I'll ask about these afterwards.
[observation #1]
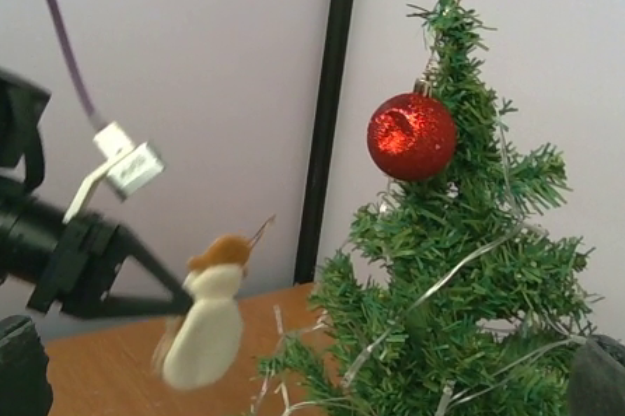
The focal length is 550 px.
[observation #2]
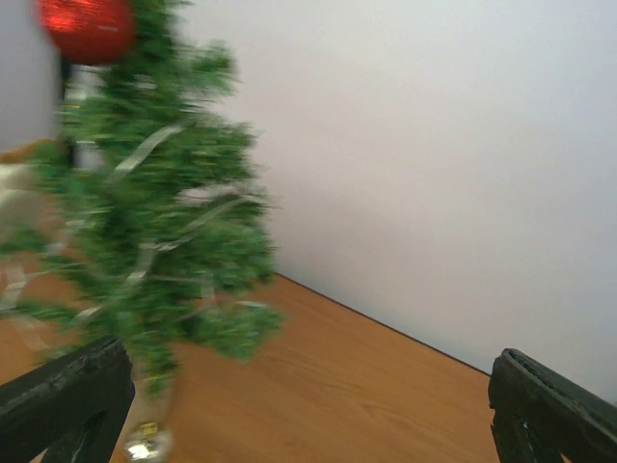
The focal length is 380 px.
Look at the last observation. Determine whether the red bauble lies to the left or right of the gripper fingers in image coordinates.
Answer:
left
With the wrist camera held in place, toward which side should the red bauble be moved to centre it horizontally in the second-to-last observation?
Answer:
left
